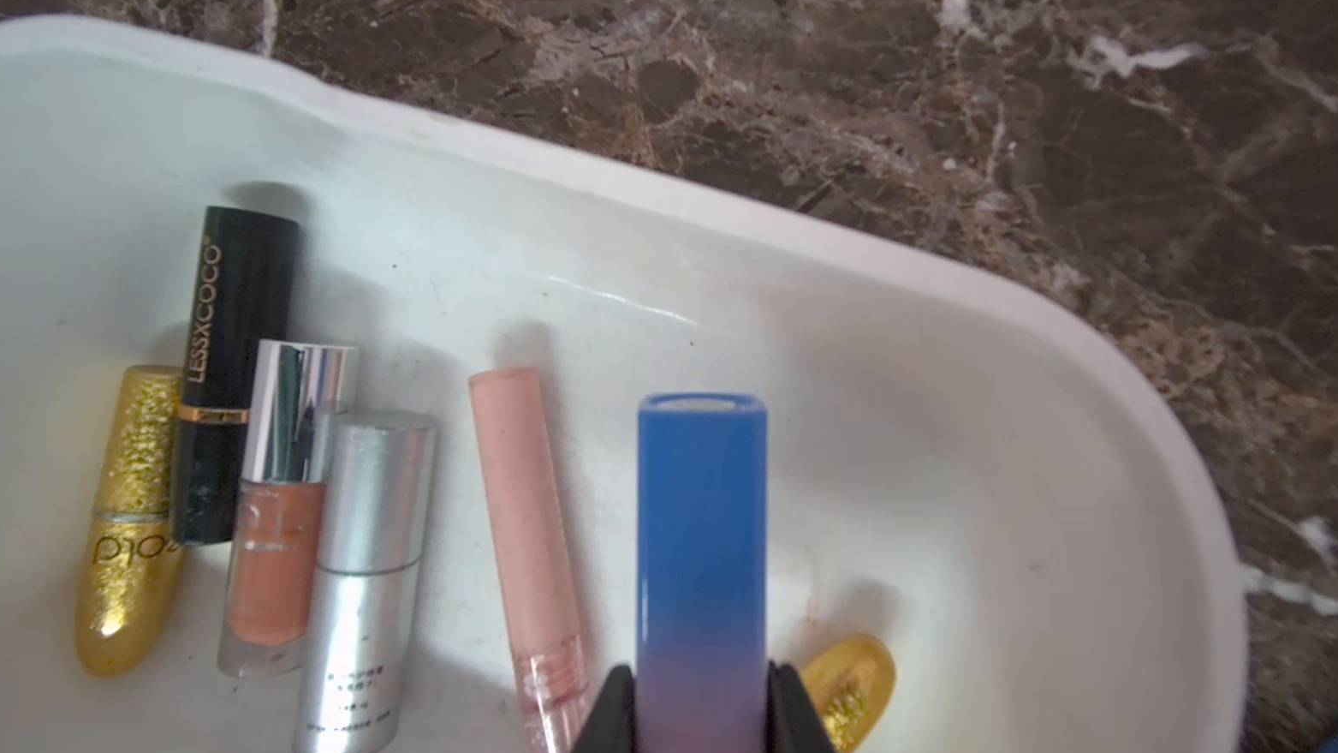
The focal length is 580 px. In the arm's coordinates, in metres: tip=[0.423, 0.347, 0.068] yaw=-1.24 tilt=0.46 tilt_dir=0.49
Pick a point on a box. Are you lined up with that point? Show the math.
Box: pixel (1038, 375)
Spot straight below the gripper: (701, 649)
Error right in the image ≈ 0.052 m
Error up in the image ≈ 0.043 m
Image right, in the arm's axes = (cos(yaw), sin(yaw)) = (cos(-1.24), sin(-1.24)) = (0.325, -0.946)
Image up, in the arm's axes = (-sin(yaw), cos(yaw)) = (0.946, 0.325)
Move = error right × image right + error up × image up = 0.052 × (0.325, -0.946) + 0.043 × (0.946, 0.325) = (0.058, -0.035) m
Target = tip + move = (0.423, 0.347) + (0.058, -0.035) = (0.481, 0.312) m
Length of the move = √(0.058² + (-0.035)²) = 0.068 m
Lined up (within 0.02 m)? 0.068 ≥ 0.02, so no
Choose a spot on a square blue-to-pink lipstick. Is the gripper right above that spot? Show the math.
Square blue-to-pink lipstick: pixel (702, 516)
Spot straight below the gripper: (701, 649)
Error right in the image ≈ 0.001 m
Error up in the image ≈ 0.024 m
Image right, in the arm's axes = (cos(yaw), sin(yaw)) = (cos(-1.24), sin(-1.24)) = (0.325, -0.946)
Image up, in the arm's axes = (-sin(yaw), cos(yaw)) = (0.946, 0.325)
Move = error right × image right + error up × image up = 0.001 × (0.325, -0.946) + 0.024 × (0.946, 0.325) = (0.023, 0.007) m
Target = tip + move = (0.423, 0.347) + (0.023, 0.007) = (0.446, 0.354) m
Length of the move = √(0.023² + 0.007²) = 0.024 m
Lined up (within 0.02 m)? 0.024 ≥ 0.02, so no
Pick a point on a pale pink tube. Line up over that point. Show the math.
Pale pink tube: pixel (522, 516)
Spot straight below the gripper: (701, 649)
Error right in the image ≈ -0.048 m
Error up in the image ≈ 0.005 m
Image right, in the arm's axes = (cos(yaw), sin(yaw)) = (cos(-1.24), sin(-1.24)) = (0.325, -0.946)
Image up, in the arm's axes = (-sin(yaw), cos(yaw)) = (0.946, 0.325)
Move = error right × image right + error up × image up = -0.048 × (0.325, -0.946) + 0.005 × (0.946, 0.325) = (-0.011, 0.047) m
Target = tip + move = (0.423, 0.347) + (-0.011, 0.047) = (0.412, 0.394) m
Length of the move = √((-0.011)² + 0.047²) = 0.048 m
Already lined up (within 0.02 m)? 0.048 ≥ 0.02, so no
